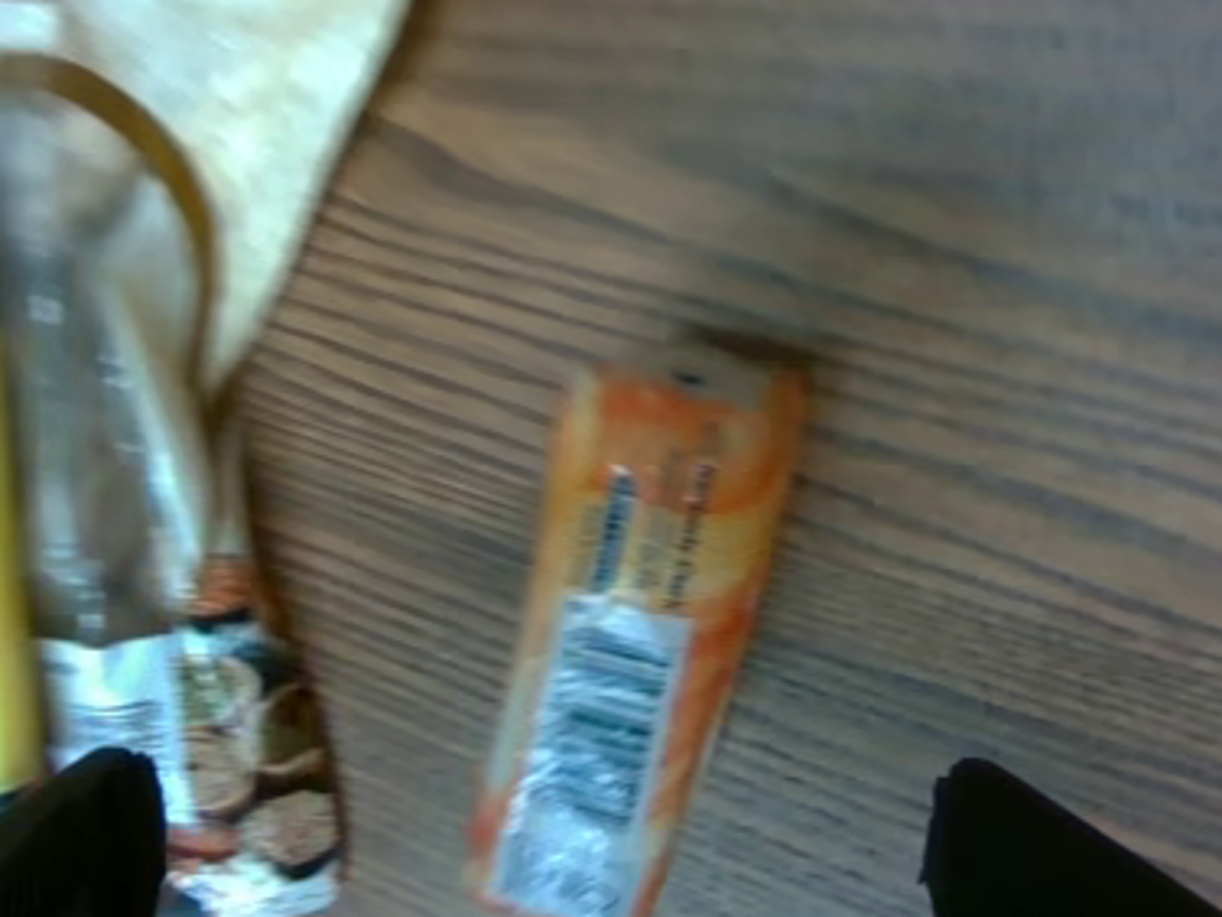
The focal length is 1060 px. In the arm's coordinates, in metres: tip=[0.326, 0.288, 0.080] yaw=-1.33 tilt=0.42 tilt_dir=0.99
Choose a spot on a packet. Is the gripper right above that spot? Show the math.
Packet: at (674, 440)
Where the gripper would land: (633, 682)
Gap right in the picture ≈ 0.004 m
Gap up in the picture ≈ 0.029 m
Picture right, in the arm's axes = (cos(yaw), sin(yaw)) = (cos(-1.33), sin(-1.33)) = (0.238, -0.971)
Picture up, in the arm's axes = (-sin(yaw), cos(yaw)) = (0.971, 0.238)
Move = gap right × picture right + gap up × picture up = 0.004 × (0.238, -0.971) + 0.029 × (0.971, 0.238) = (0.029, 0.003) m
Goal = tip + move = (0.326, 0.288) + (0.029, 0.003) = (0.355, 0.291) m
Distance to move = √(0.029² + 0.003²) = 0.029 m
Lined up (within 0.02 m)? 0.029 ≥ 0.02, so no
